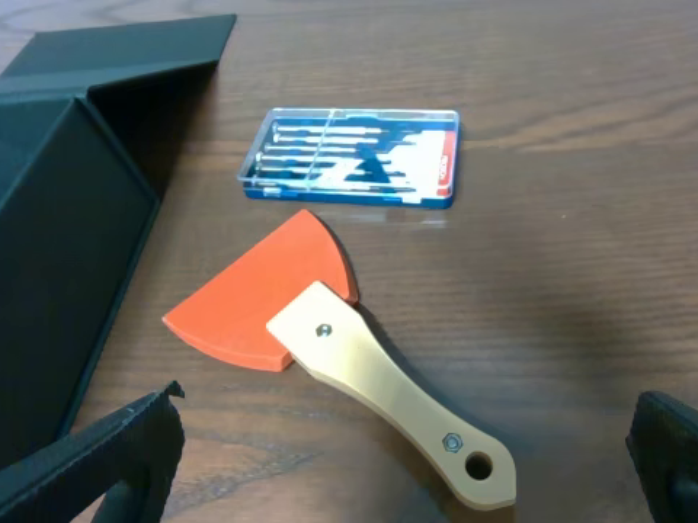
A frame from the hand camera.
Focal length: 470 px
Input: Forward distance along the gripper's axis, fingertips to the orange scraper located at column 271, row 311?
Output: 13.0 cm
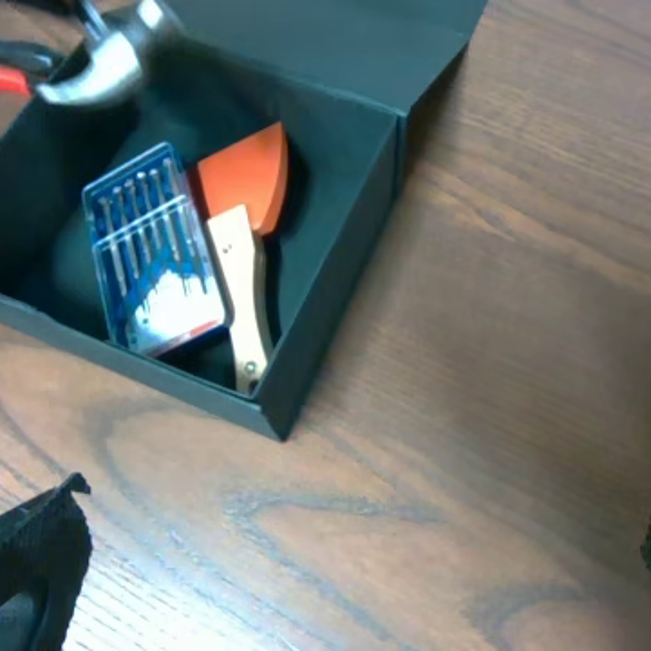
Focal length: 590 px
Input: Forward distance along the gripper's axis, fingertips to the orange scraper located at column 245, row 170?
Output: 29.8 cm
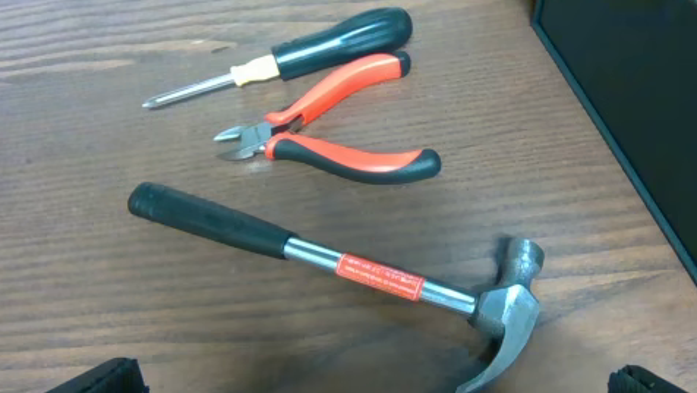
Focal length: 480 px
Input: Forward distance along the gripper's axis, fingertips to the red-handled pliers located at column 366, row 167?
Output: 13.0 cm
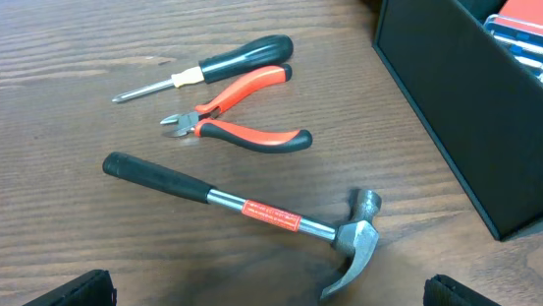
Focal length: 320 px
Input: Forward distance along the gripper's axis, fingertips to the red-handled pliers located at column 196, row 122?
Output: 15.2 cm
